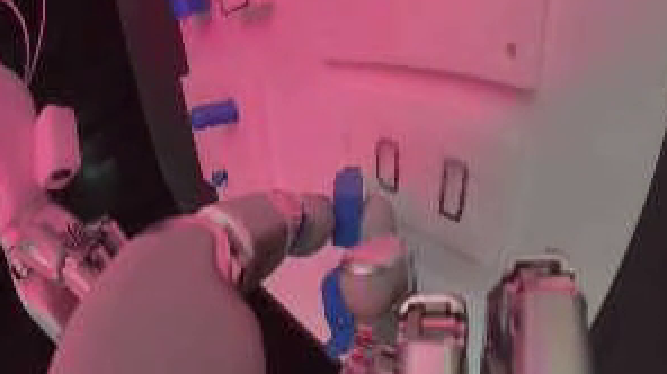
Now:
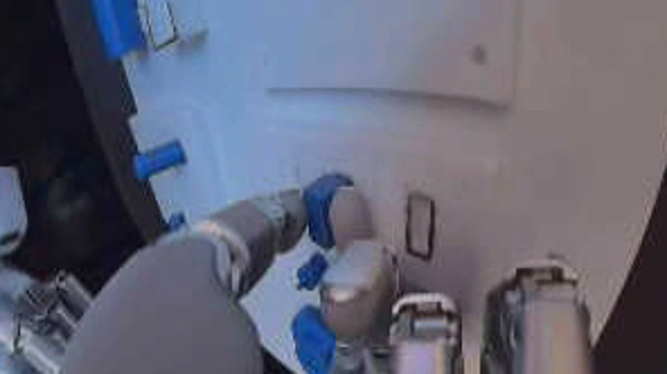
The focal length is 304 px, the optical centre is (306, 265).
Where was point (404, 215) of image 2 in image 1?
[439, 179]
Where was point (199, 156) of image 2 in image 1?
[252, 116]
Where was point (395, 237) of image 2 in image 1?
[430, 198]
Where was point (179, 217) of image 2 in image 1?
[221, 174]
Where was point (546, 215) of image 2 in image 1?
[558, 188]
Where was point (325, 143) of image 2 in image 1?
[376, 112]
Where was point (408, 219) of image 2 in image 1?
[443, 182]
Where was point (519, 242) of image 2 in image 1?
[534, 216]
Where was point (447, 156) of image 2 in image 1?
[480, 131]
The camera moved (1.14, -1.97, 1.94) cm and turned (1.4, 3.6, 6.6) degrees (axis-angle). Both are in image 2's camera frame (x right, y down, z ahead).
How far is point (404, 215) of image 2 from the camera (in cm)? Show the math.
In image 1: (439, 179)
Lens distortion: too large to triangulate
Depth by eye ≈ 12.0 cm
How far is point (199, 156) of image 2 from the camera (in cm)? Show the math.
In image 1: (252, 116)
Lens distortion: too large to triangulate
Depth by eye ≈ 22.0 cm
